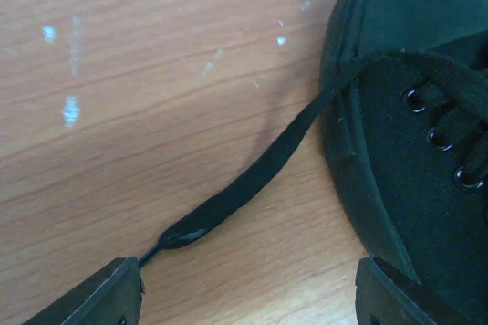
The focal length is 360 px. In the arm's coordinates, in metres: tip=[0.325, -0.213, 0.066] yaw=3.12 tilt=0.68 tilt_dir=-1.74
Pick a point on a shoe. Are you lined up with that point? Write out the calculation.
Shoe: at (433, 131)
Where the gripper would land if lowered straight down: (233, 265)
Offset right in the picture ≈ 0.069 m
Offset up in the picture ≈ 0.049 m
Picture right, in the arm's axes = (cos(yaw), sin(yaw)) = (cos(3.12), sin(3.12)) = (-1.000, 0.022)
Picture up, in the arm's axes = (-sin(yaw), cos(yaw)) = (-0.022, -1.000)
Move = offset right · picture right + offset up · picture up = 0.069 · (-1.000, 0.022) + 0.049 · (-0.022, -1.000) = (-0.070, -0.047) m
Target = tip + move = (0.325, -0.213) + (-0.070, -0.047) = (0.255, -0.260) m
Distance to move = √((-0.070)² + (-0.047)²) = 0.084 m
Lined up (within 0.02 m)? 0.084 ≥ 0.02, so no
